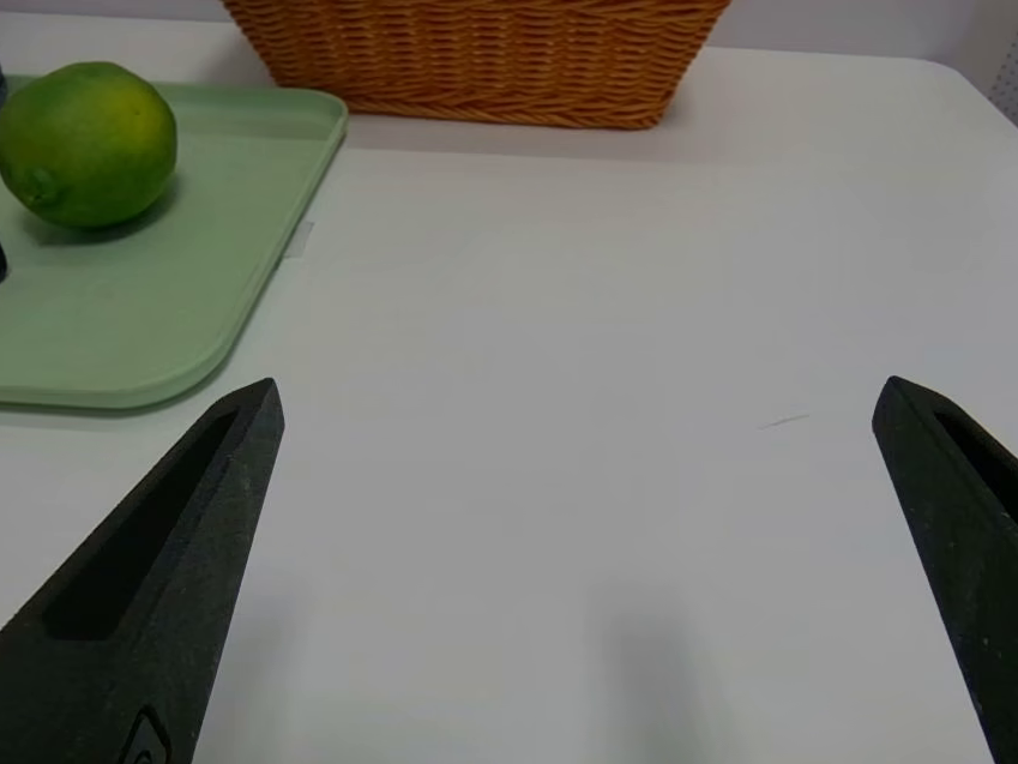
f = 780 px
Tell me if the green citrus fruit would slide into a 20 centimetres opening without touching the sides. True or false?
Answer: true
